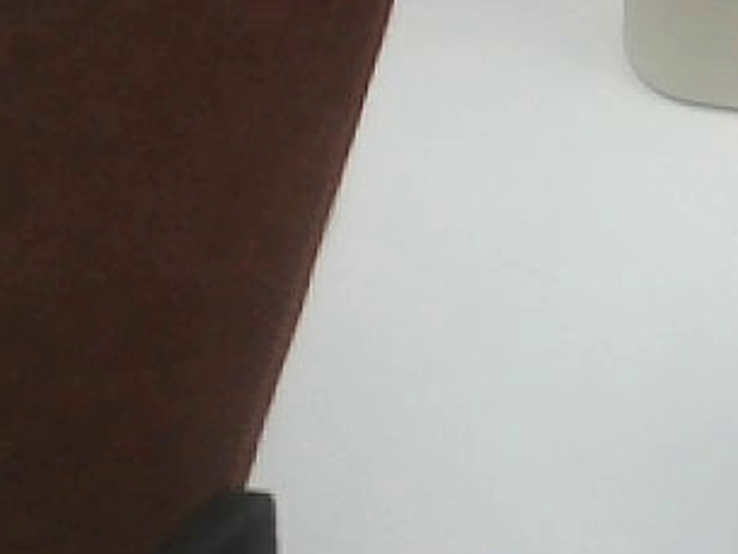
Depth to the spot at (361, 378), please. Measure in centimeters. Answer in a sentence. The estimated depth of the spot at (361, 378) from the camera is 40.2 centimeters.
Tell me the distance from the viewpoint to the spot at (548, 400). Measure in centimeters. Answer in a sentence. In camera coordinates, the spot at (548, 400) has a depth of 39.1 centimeters.
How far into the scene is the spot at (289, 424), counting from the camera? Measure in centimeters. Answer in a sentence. Measured from the camera, the spot at (289, 424) is 39.5 centimeters away.
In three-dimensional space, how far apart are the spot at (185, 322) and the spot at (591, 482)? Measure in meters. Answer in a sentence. The segment joining the spot at (185, 322) and the spot at (591, 482) has a length of 0.145 meters.
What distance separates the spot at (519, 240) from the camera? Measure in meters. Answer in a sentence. The z-distance from the camera to the spot at (519, 240) is 0.426 meters.
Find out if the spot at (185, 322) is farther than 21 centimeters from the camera yes
